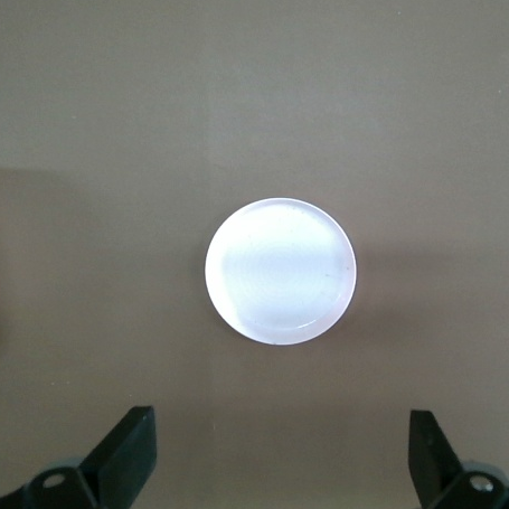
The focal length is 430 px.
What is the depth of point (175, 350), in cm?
56.9
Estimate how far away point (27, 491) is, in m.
0.101
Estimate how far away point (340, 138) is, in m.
0.522
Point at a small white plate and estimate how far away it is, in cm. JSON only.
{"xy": [281, 266], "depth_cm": 54.8}
